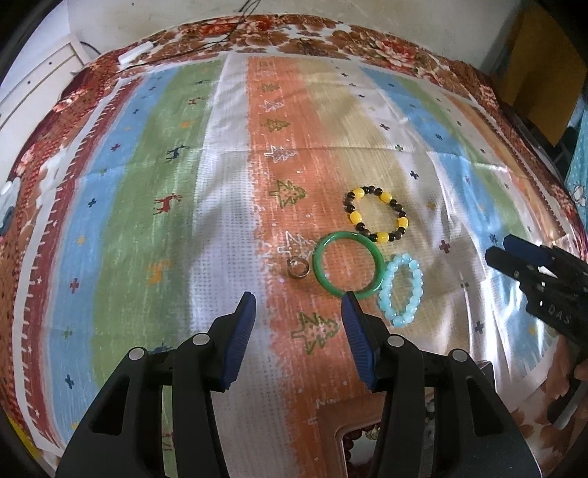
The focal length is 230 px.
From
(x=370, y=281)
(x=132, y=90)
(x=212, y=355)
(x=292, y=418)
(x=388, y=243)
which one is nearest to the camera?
(x=212, y=355)

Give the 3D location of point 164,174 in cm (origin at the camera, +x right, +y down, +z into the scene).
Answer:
(-16.7, -8.5, 23.9)

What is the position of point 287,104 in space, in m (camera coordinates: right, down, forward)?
(-0.019, -0.239, 0.339)

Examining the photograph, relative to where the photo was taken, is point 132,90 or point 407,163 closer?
point 407,163

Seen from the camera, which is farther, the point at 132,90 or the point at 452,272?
the point at 132,90

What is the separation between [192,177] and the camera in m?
0.242

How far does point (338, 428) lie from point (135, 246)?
0.244m

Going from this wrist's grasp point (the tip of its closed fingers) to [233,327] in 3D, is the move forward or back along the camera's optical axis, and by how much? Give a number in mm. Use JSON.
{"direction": "back", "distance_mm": 43}

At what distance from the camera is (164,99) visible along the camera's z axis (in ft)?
1.062

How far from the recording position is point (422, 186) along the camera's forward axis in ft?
0.936

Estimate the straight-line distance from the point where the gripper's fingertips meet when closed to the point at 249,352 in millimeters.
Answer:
79

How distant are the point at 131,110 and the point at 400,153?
0.516m

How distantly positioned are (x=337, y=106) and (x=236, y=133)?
0.639ft

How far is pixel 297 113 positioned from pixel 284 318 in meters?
0.310

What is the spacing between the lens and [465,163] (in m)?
0.341

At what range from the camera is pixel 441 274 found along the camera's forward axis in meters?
0.225

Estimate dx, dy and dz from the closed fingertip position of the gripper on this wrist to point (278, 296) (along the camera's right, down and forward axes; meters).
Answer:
(-0.017, 0.013, 0.066)

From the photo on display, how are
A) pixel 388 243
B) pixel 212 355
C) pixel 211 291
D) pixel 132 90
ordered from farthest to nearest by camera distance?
pixel 132 90 → pixel 388 243 → pixel 211 291 → pixel 212 355

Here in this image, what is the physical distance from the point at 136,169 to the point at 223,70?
33.5 centimetres

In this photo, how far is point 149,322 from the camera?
0.537 ft

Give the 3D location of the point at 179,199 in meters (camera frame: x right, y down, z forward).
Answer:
(-0.133, -0.049, 0.226)

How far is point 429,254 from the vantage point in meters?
0.238

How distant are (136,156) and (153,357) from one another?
307mm

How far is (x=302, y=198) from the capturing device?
0.820 feet

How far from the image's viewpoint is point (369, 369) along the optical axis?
0.069 meters

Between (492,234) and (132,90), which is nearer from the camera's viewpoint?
(492,234)

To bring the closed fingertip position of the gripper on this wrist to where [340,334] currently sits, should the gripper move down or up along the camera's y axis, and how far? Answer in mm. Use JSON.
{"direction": "down", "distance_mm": 47}
